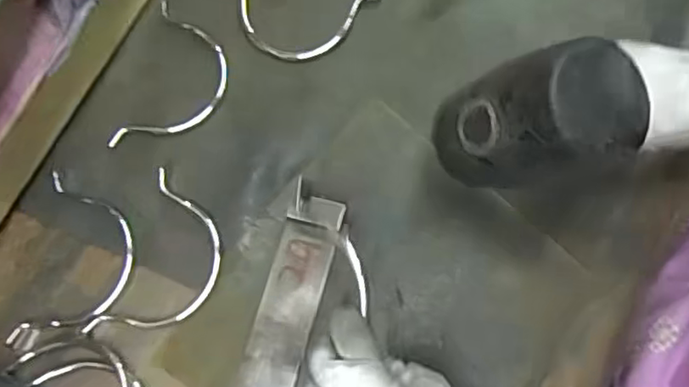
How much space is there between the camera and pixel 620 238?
441mm

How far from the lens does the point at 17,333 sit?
1.456 feet

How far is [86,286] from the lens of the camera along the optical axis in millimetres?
457

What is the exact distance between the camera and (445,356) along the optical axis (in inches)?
16.43

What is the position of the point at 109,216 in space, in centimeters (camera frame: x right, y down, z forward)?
(-17.5, 1.7, 46.8)

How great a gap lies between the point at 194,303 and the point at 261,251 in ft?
0.194

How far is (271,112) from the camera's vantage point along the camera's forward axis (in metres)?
0.478

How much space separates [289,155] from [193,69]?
0.107m

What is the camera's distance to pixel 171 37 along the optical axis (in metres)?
0.496

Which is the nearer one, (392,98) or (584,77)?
(584,77)

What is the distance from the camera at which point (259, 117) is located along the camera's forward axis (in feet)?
1.564

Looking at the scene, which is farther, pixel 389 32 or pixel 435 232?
pixel 389 32

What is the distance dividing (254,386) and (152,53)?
0.874 feet

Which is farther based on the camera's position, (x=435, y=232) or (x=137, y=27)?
(x=137, y=27)

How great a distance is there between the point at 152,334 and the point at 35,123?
0.201 metres

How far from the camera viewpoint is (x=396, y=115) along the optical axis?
47.0 cm

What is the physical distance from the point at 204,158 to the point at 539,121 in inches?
10.48

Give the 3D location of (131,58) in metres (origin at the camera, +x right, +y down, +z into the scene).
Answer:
(-0.168, -0.106, 0.491)

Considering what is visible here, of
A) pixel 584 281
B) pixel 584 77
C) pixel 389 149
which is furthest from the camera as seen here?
pixel 389 149

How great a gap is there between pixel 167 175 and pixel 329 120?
128mm

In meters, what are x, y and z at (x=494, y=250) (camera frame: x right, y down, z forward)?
(0.105, 0.040, 0.430)

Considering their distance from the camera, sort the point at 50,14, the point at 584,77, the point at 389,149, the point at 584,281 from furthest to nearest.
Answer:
the point at 389,149, the point at 584,281, the point at 50,14, the point at 584,77

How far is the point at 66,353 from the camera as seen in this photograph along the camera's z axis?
17.35 inches
